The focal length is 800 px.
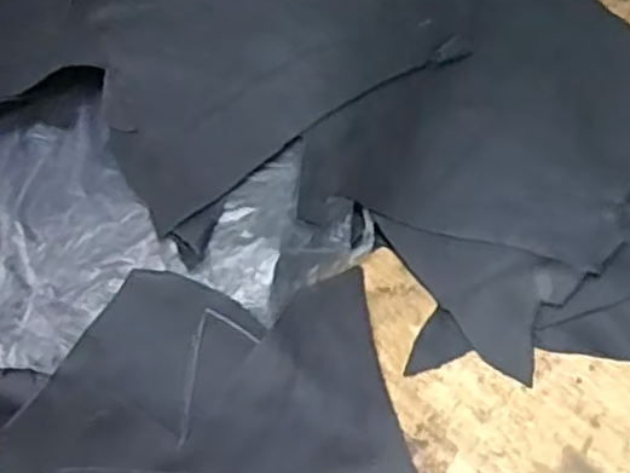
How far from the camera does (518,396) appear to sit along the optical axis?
41.6cm

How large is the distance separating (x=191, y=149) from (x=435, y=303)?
0.157 metres

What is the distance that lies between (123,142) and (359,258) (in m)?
0.145

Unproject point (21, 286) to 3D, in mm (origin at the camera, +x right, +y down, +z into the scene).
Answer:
(-142, 23, 412)

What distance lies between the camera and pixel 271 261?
41.1 centimetres

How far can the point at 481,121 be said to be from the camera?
1.567 feet

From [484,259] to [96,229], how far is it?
20.6 cm

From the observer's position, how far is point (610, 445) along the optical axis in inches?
15.58

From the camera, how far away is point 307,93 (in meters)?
0.444

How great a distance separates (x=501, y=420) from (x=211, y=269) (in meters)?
0.165

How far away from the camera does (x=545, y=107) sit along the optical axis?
48.8 cm

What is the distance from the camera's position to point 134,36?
18.07 inches

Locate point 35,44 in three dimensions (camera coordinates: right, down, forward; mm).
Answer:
(-163, -115, 482)

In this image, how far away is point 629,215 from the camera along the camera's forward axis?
1.465ft

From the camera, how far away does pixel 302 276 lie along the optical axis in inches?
16.66

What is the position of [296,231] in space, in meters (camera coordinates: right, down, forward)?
(-0.008, -0.003, 0.422)

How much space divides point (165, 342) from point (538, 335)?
0.193 m

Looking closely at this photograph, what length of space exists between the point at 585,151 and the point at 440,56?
109 mm
